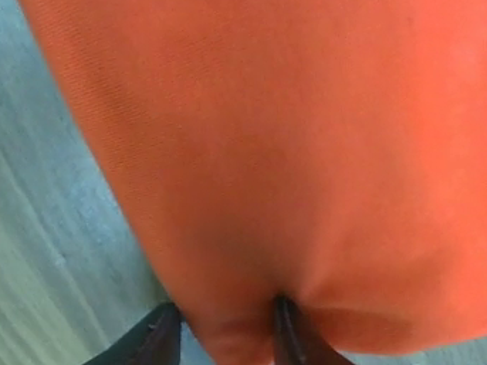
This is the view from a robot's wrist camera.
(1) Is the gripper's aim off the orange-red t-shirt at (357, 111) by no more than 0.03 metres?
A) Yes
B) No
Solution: B) No
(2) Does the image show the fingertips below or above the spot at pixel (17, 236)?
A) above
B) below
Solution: B) below
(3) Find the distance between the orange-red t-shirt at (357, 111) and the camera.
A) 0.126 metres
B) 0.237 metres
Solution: A) 0.126 metres
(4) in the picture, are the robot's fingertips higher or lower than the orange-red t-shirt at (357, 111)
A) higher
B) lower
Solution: B) lower
